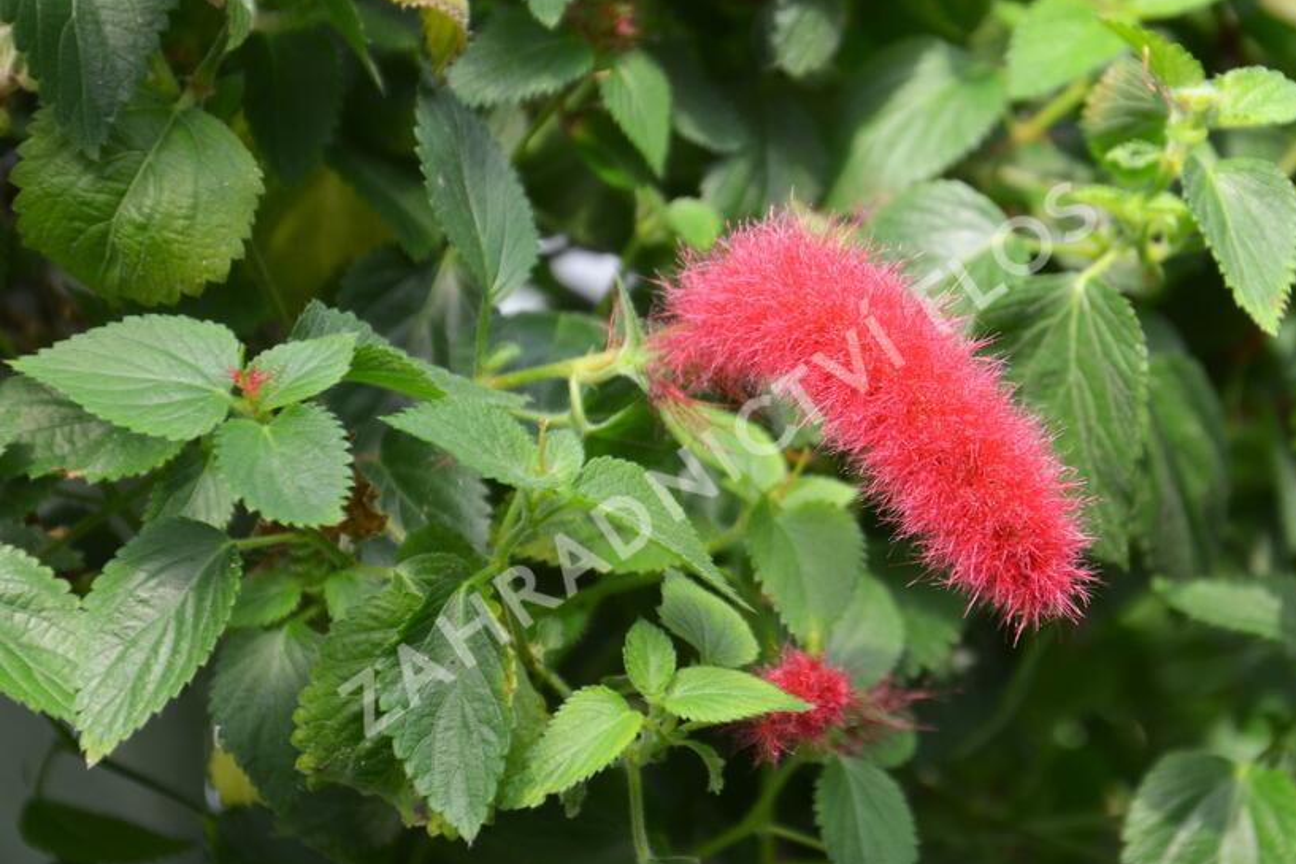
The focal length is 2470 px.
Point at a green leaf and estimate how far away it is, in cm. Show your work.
Pixel: (1084, 386)
Edge pixels: (1049, 278), (1125, 560)
Span in the image = sqrt((1125 - 1049)**2 + (560 - 278)**2) = 292 px
Actual span ~ 4.3 cm
Depth = focal length * actual span / span in the image = 2470 * 4.3 / 292 = 36.4 cm
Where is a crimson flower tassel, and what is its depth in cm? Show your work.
Pixel: (889, 405)
Edge pixels: (714, 249), (1085, 582)
Span in the image = sqrt((1085 - 714)**2 + (582 - 249)**2) = 499 px
Actual span ~ 6.1 cm
Depth = focal length * actual span / span in the image = 2470 * 6.1 / 499 = 30.2 cm
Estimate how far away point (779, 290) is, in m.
0.311
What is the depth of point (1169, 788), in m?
0.386
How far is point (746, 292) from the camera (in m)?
0.315
